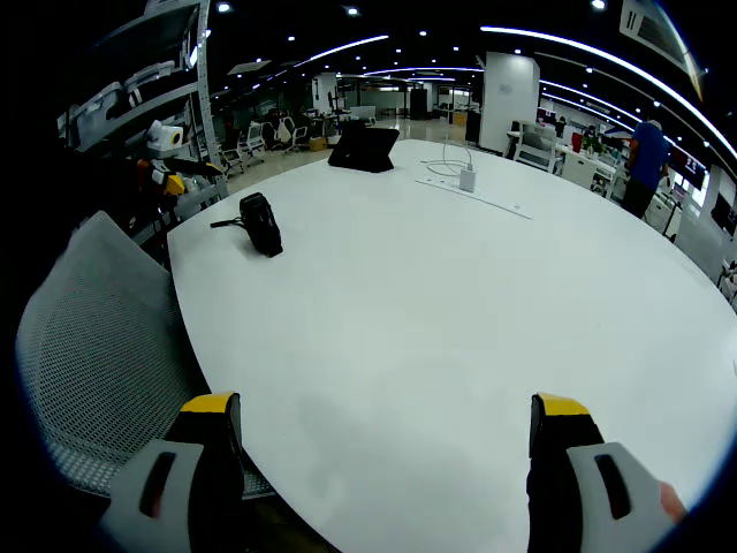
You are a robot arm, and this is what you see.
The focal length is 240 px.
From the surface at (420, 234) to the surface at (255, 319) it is 28 cm.
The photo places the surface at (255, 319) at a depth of 26 cm.
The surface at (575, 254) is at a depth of 34 cm.
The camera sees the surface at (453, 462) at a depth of 15 cm.
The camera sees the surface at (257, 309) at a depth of 27 cm.
